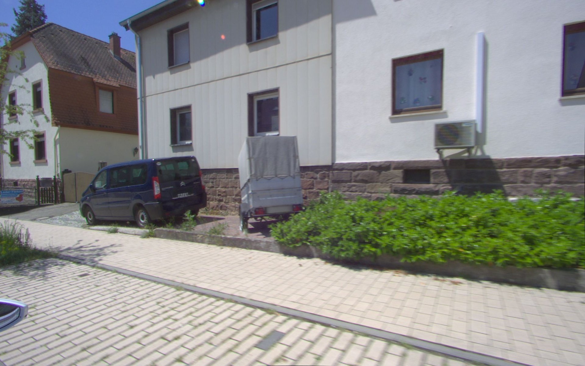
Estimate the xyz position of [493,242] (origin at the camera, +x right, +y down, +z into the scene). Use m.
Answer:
(2.69, 0.70, 4.01)

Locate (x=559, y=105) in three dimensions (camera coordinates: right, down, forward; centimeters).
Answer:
(509, -153, 571)

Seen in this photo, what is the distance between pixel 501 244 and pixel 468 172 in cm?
264

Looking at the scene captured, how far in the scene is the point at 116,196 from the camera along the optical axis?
892 centimetres

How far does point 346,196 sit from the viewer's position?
7259mm

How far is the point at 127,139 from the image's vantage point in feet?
63.5

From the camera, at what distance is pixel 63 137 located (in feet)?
53.7

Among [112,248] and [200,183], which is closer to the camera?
[112,248]

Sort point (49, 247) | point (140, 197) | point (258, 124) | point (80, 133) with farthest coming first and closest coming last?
point (80, 133)
point (258, 124)
point (140, 197)
point (49, 247)

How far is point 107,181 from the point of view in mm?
8967

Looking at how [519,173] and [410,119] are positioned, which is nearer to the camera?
[519,173]

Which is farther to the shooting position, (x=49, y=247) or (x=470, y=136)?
(x=49, y=247)

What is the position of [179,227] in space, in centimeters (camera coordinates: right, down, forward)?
(-307, 101, 811)

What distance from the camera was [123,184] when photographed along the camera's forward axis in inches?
334

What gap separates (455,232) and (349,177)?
3703 mm

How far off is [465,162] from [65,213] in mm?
15041

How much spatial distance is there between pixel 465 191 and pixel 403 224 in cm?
268

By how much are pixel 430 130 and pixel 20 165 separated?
24.3 m

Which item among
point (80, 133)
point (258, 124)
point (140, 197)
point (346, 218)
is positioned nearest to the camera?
point (346, 218)

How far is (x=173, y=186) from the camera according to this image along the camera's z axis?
832 cm

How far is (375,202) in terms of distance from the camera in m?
6.76

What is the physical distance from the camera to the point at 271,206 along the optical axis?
6.53m

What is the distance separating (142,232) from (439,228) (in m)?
7.04
